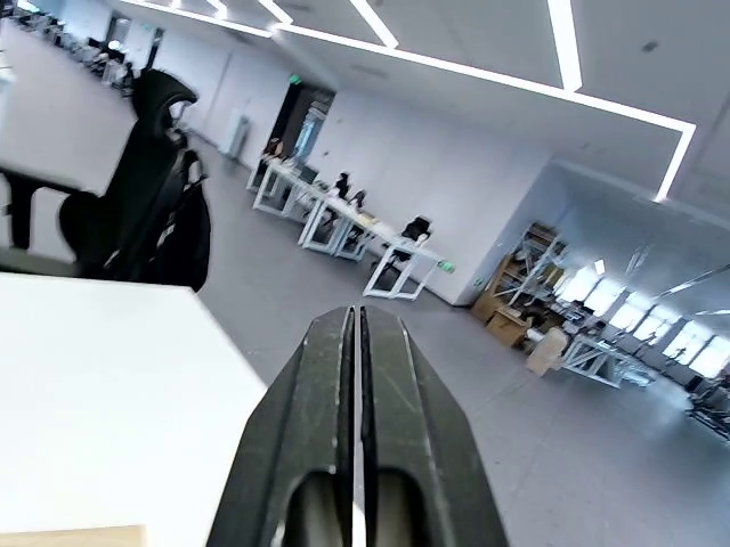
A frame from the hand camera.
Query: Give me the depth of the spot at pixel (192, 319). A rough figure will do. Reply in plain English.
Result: Measured from the camera, the spot at pixel (192, 319) is 0.63 metres away.
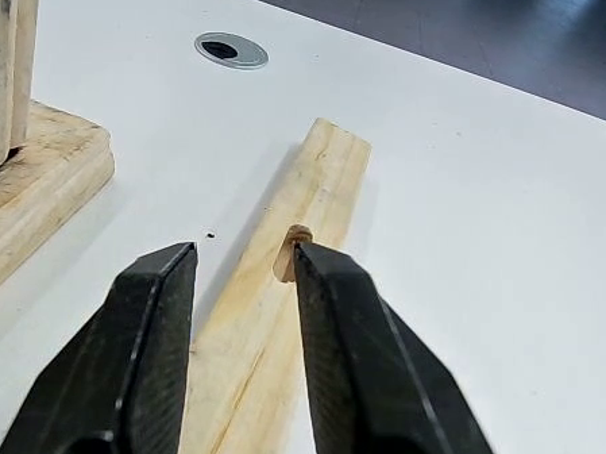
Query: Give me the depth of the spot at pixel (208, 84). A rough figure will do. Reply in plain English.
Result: Measured from the camera, the spot at pixel (208, 84) is 0.27 metres away.
